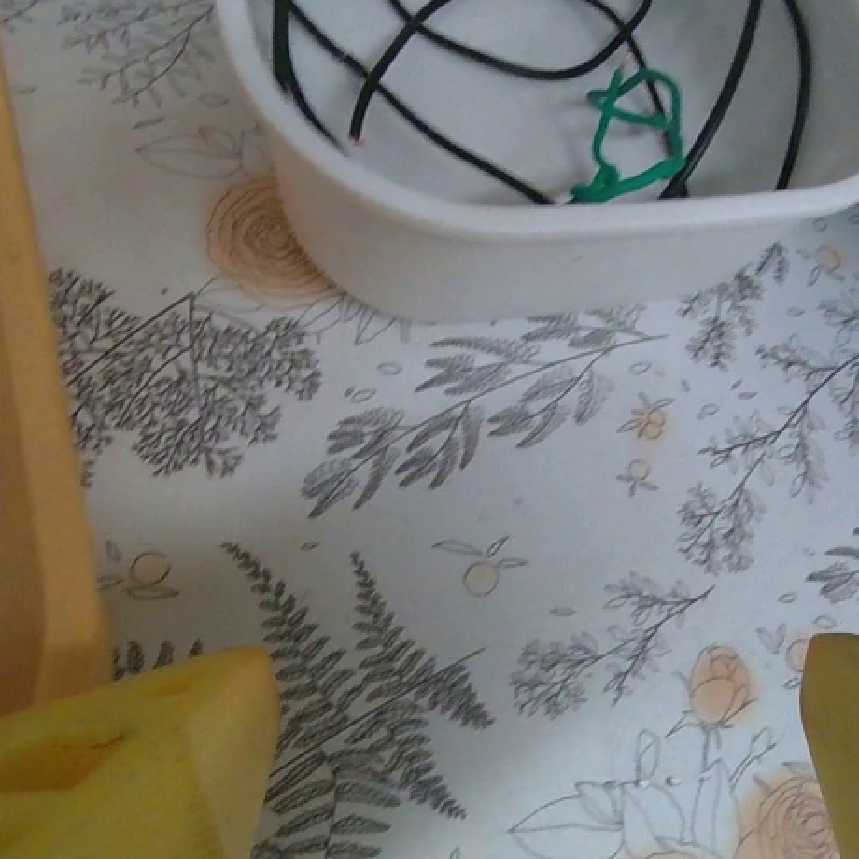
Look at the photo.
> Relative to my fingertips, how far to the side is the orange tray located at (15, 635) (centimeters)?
10.2 to the left
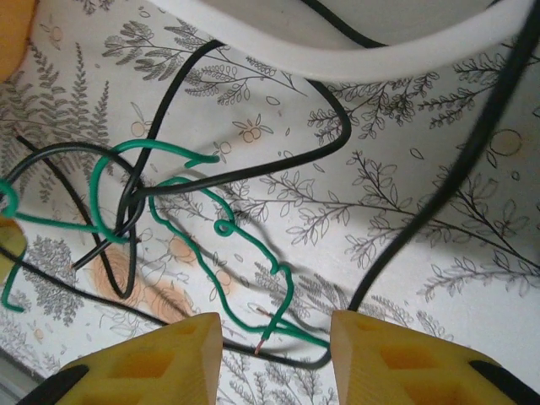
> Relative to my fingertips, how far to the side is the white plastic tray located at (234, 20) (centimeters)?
0.9 to the left
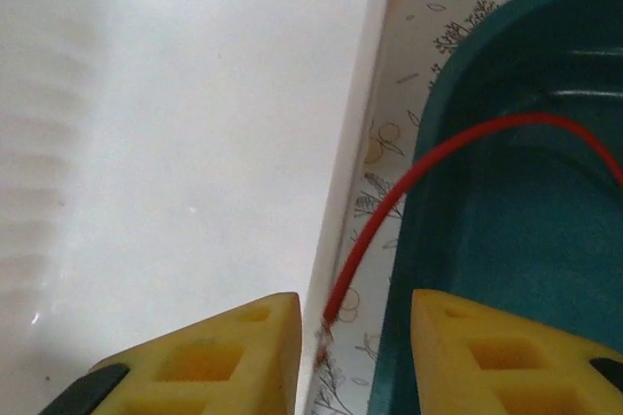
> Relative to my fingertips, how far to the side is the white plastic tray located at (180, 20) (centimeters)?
7.9 to the left
